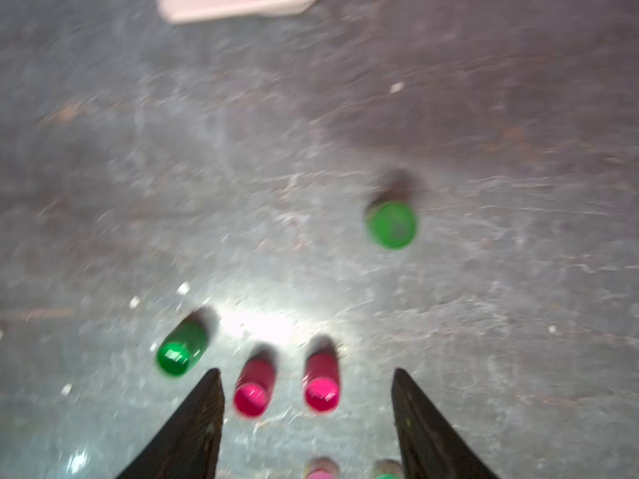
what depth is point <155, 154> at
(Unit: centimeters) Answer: about 22.1 cm
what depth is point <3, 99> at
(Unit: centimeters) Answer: about 21.4 cm
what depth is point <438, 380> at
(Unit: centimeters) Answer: about 25.2 cm
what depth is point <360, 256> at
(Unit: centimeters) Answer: about 23.4 cm
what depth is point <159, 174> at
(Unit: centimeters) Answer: about 22.4 cm
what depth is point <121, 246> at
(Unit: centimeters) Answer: about 23.4 cm
